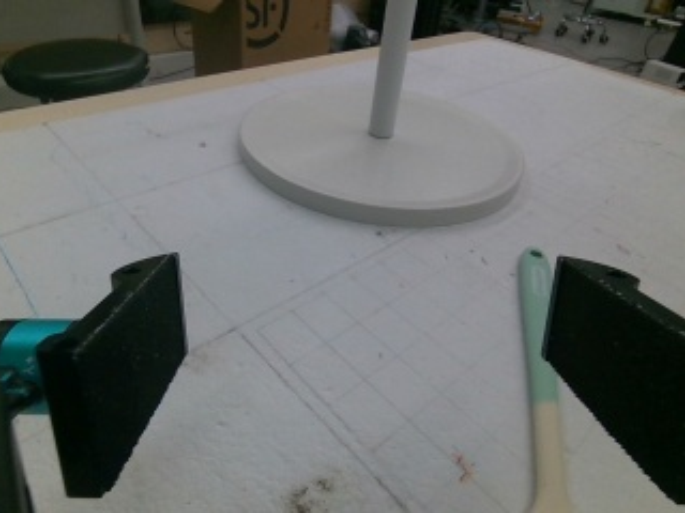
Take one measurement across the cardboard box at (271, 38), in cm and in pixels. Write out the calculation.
Physical size ≈ 56.5 cm
Opposite edges: (193, 38), (328, 38)
Size in the image = 328 - 193 = 135 px
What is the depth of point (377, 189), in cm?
28.3
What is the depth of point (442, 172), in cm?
30.9
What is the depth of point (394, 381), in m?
0.186
